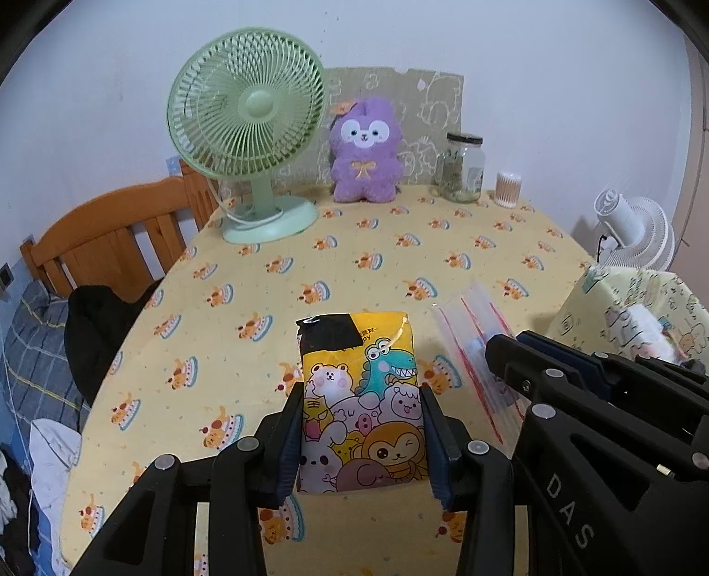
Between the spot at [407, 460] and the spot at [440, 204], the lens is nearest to the spot at [407, 460].
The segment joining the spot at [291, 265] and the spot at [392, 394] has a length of 12 in.
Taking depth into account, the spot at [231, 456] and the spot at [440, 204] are 21 in apart.
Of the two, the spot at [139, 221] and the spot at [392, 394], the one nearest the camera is the spot at [392, 394].
